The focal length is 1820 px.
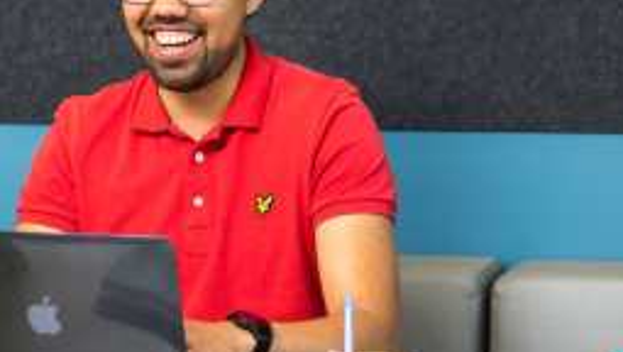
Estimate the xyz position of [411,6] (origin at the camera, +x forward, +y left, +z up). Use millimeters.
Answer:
(3000, -165, 280)

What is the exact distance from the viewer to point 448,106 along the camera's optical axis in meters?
2.99

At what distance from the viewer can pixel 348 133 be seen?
2.52 metres

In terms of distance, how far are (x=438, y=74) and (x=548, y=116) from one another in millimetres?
191

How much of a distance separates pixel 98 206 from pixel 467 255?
692 millimetres

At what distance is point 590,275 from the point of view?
2.75m

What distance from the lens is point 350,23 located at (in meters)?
3.02

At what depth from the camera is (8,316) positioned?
6.51 ft

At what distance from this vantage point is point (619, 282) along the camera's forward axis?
2705 millimetres

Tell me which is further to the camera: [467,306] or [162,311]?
[467,306]

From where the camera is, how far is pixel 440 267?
9.20ft

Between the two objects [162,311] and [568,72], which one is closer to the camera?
[162,311]

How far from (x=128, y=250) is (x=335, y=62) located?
47.3 inches

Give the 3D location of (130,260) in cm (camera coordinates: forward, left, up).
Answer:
(189, 19, -9)

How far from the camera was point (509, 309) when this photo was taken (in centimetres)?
275

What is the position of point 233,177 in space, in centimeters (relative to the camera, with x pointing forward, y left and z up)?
(253, 11, 0)

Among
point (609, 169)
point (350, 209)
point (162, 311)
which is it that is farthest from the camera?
point (609, 169)

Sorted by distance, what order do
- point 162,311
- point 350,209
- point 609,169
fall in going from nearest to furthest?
1. point 162,311
2. point 350,209
3. point 609,169

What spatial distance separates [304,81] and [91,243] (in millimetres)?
734

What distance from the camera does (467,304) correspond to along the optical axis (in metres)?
2.75

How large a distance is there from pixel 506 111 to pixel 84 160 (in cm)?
74

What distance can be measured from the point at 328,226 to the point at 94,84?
2.78 ft
